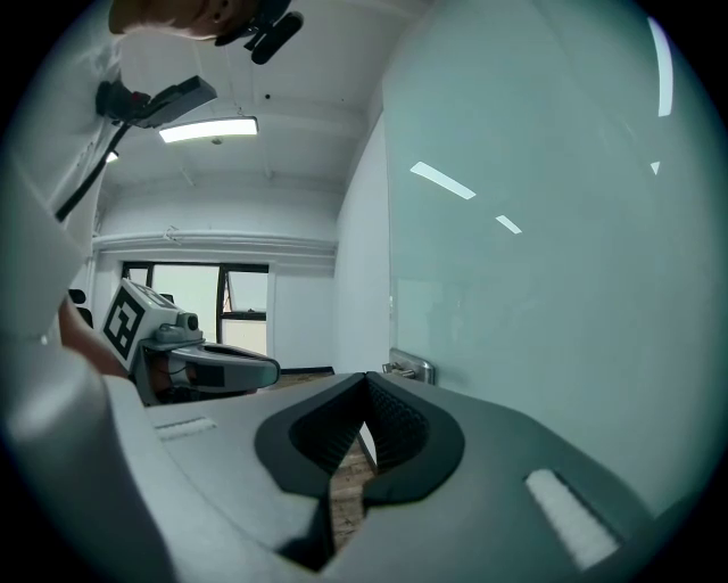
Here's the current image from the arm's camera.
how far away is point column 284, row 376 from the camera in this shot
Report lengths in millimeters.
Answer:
about 2103 mm
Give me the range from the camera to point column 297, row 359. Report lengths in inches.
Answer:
about 89.7 in
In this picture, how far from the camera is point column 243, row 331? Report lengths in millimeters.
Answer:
about 2250 mm
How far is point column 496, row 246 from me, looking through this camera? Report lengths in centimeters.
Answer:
about 22.3 cm
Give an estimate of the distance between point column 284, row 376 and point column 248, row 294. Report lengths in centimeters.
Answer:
about 134.8 cm
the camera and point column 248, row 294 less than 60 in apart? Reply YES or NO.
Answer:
NO
